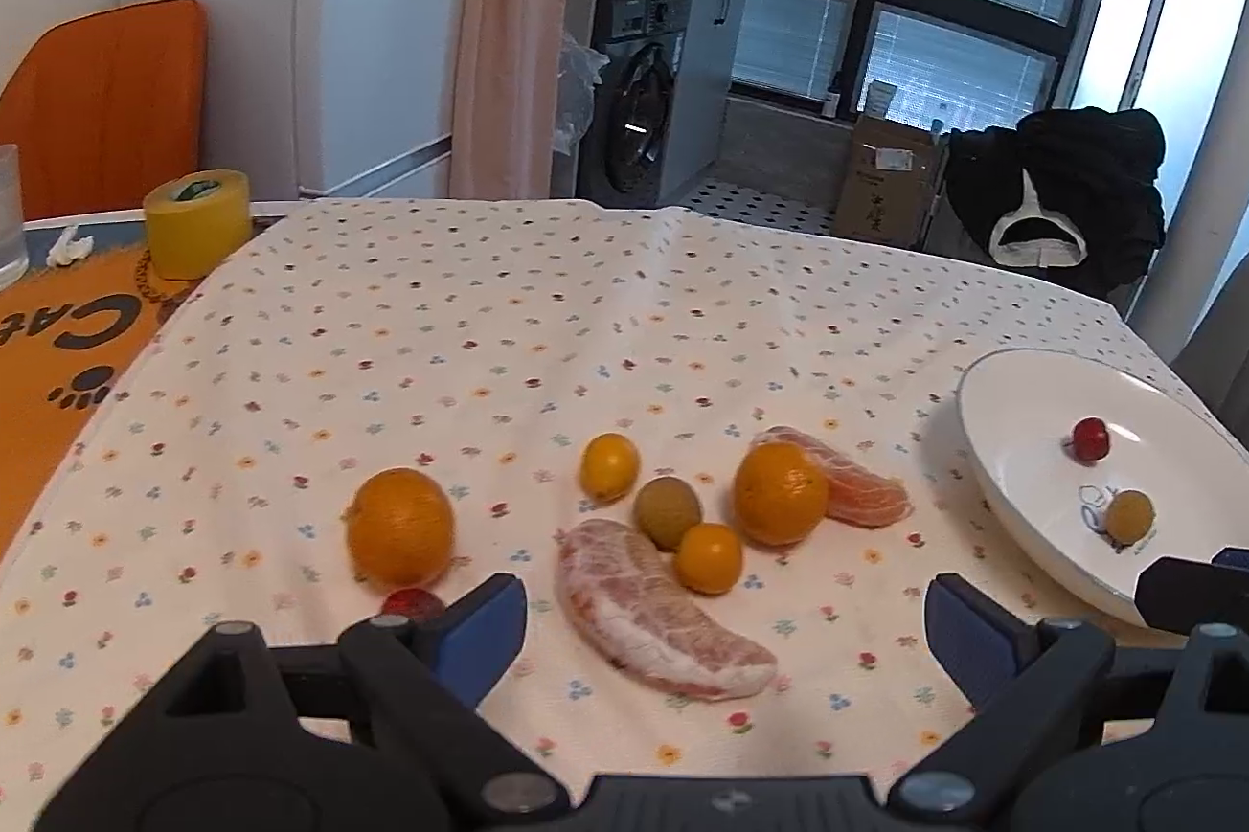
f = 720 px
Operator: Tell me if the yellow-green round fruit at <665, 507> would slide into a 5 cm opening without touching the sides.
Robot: Yes.
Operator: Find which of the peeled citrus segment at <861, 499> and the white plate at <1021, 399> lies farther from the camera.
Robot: The white plate.
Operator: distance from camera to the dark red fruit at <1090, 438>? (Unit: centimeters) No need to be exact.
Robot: 36 cm.
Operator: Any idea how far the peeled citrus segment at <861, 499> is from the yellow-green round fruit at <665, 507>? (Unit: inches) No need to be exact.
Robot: 3 in.
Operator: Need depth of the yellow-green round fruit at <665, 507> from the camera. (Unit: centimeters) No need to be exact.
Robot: 26 cm.
